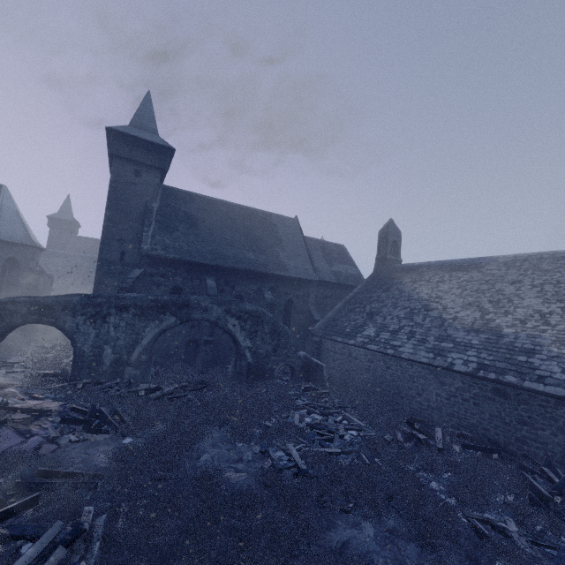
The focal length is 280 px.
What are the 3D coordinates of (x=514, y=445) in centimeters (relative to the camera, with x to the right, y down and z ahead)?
(838, 589, 1022)

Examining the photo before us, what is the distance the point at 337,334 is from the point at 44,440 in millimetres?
15746

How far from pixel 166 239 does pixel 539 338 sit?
20.3 meters

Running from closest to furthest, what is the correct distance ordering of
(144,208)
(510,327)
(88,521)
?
(88,521), (510,327), (144,208)

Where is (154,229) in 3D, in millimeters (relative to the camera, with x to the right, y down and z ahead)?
(-8643, -3619, 19141)

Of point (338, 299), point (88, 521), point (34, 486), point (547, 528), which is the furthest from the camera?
point (338, 299)

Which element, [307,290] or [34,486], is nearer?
[34,486]

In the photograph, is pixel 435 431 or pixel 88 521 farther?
pixel 435 431

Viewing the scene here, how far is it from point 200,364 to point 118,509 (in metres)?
12.1

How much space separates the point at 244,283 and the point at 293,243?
22.8 ft

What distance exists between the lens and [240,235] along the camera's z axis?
2278 cm

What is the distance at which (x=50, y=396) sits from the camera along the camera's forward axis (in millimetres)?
11883

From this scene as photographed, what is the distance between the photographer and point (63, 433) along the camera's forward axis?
29.4 ft

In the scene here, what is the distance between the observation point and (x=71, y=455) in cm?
801

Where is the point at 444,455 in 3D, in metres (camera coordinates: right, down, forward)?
(5.48, 5.87, 9.56)

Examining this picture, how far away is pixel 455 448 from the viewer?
10.3 meters

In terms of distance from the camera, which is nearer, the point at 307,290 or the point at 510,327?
the point at 510,327

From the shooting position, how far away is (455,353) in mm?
12875

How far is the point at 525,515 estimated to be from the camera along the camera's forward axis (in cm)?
721

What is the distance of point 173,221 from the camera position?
20375 millimetres

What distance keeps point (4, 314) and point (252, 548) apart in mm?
13483

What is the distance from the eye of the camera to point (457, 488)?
768 cm

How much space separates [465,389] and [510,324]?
3.65m
